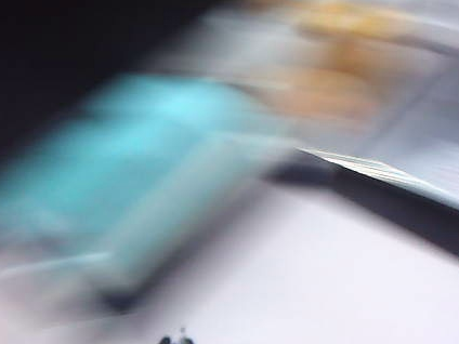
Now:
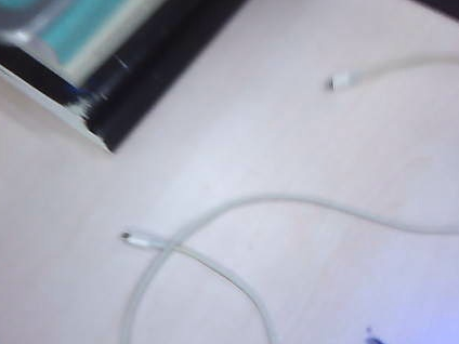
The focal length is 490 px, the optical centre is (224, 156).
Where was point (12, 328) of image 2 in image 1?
out of view
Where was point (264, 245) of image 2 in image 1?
out of view
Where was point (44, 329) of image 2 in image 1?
out of view
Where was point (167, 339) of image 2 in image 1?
out of view
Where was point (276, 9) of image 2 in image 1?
[262, 233]
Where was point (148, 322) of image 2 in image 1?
out of view
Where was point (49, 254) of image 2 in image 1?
out of view
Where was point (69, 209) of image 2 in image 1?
out of view
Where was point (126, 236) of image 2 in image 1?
out of view
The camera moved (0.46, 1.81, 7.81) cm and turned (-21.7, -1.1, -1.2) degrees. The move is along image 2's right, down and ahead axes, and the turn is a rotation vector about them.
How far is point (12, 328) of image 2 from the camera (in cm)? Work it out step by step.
Same point in image 1: out of view, so can't triangulate
Estimated depth ≈ 36.8 cm
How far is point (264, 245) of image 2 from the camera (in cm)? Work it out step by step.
Same point in image 1: out of view, so can't triangulate
Estimated depth ≈ 38.3 cm
